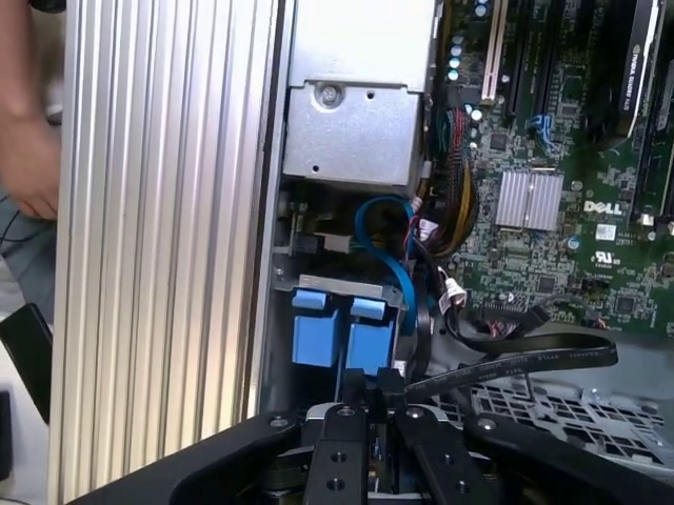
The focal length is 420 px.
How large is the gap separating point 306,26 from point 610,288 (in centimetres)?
28.6

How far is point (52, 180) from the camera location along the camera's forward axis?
54.4cm

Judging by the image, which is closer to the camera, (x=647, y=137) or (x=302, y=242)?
(x=302, y=242)

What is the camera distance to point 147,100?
0.403 meters

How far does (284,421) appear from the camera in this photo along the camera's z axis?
0.107 m

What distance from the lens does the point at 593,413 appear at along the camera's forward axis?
310 mm

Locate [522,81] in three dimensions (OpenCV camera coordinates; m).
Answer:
(0.138, -0.131, 0.307)

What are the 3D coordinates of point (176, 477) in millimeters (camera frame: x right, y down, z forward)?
(-32, 44, 83)

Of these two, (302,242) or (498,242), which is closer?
(302,242)

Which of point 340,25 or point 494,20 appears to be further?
point 494,20

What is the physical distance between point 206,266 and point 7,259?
511 mm

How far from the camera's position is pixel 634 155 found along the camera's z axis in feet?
0.993

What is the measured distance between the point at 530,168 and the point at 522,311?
11.1 cm

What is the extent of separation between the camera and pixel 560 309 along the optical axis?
0.323 metres

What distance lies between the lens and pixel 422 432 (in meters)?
0.102

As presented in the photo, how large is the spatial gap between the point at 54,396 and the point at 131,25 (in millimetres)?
395

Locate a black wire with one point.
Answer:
(527, 362)

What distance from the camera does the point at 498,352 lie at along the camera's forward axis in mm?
327
